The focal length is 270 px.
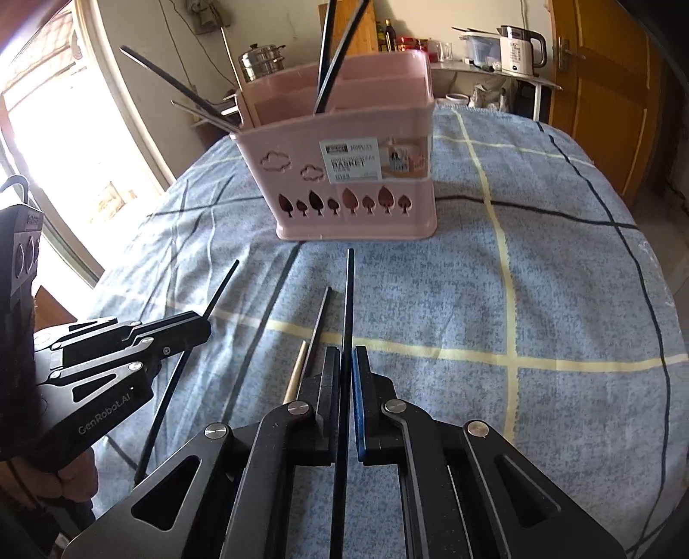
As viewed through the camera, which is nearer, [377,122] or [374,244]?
[377,122]

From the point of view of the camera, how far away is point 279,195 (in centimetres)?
20.4

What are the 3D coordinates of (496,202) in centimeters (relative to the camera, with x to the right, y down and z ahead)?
(14.5, -8.1, 21.0)

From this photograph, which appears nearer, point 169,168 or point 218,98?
point 169,168

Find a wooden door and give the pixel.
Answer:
[603, 86]

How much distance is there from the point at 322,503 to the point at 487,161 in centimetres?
35.7

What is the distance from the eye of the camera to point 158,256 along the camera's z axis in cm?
27.8

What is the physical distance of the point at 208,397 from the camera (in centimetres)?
15.8

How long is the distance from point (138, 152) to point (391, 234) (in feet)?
4.895

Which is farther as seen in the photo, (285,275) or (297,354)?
(285,275)

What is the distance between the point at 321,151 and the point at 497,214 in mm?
159

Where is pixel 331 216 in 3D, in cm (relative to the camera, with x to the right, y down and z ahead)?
(-0.9, -6.0, 21.2)

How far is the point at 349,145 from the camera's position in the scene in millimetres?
155

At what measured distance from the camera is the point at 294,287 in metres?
0.199

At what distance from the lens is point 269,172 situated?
18.5 centimetres

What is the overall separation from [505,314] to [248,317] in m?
0.182

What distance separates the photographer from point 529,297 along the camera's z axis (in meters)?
0.149

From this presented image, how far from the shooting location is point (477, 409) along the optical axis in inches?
4.75
